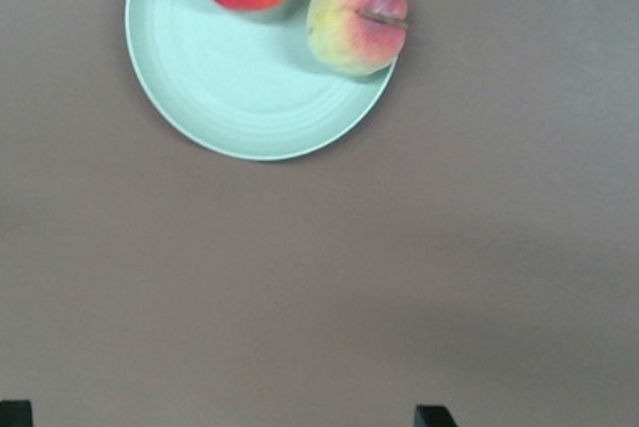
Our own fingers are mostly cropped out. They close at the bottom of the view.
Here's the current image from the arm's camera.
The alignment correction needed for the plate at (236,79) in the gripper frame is 0.6 inches to the left and 4.0 inches up.
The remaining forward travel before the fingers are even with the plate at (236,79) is 16.1 inches.
